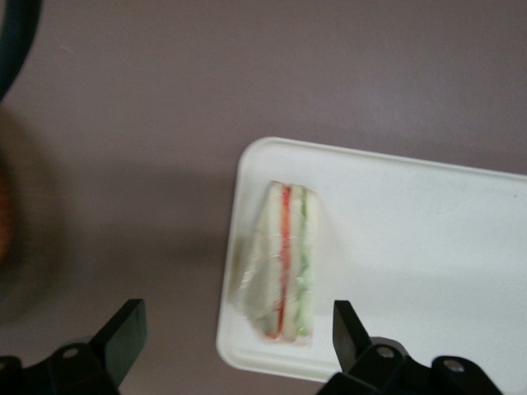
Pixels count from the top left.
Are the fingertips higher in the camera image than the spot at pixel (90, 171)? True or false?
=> false
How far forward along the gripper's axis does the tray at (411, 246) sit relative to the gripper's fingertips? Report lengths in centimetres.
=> 17.3 centimetres
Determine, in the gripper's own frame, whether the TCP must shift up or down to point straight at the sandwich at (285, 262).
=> down
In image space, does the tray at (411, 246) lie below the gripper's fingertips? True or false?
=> false
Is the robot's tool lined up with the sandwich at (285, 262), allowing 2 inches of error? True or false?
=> true
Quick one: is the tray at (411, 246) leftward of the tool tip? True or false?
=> false
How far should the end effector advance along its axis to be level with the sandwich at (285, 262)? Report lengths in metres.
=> 0.122 metres
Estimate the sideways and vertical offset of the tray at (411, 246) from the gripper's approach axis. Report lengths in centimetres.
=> 16.8 centimetres right / 2.4 centimetres down
